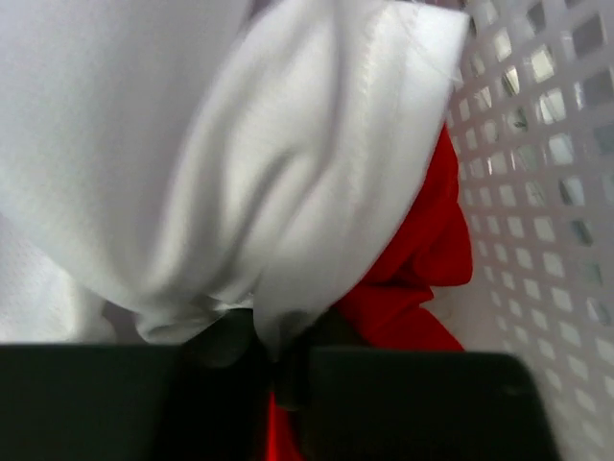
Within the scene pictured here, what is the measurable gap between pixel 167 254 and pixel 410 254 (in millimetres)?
79

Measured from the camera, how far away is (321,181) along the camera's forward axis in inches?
3.72

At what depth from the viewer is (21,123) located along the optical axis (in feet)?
0.255

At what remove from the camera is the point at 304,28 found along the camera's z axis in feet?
0.296

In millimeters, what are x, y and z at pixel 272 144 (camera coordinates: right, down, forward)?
(-8, -22, 90)

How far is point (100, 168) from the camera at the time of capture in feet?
0.273

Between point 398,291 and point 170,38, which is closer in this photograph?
point 170,38

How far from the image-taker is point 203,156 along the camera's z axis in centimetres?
9.0

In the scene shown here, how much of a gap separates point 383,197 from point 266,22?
0.172 feet

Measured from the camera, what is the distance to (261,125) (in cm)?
9.1

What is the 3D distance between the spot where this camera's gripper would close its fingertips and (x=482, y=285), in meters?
0.086

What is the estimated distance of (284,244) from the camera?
95 millimetres

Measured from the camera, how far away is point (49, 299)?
0.326 ft

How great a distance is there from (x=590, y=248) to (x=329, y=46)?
9.4 cm

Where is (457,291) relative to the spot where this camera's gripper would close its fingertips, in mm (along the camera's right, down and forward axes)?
(73, 8, 17)

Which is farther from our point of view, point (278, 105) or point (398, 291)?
point (398, 291)

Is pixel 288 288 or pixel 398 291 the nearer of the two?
pixel 288 288

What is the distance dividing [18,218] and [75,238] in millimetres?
12

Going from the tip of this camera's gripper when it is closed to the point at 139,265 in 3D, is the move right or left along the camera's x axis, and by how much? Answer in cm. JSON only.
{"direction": "left", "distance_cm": 3.5}

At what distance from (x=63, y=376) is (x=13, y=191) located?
67mm

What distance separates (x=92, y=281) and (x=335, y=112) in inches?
2.82

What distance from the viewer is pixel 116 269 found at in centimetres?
8.9

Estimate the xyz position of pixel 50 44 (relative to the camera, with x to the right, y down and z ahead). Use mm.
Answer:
(-54, -40, 78)

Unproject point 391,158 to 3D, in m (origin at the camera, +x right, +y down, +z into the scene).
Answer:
(0.023, -0.021, 0.101)
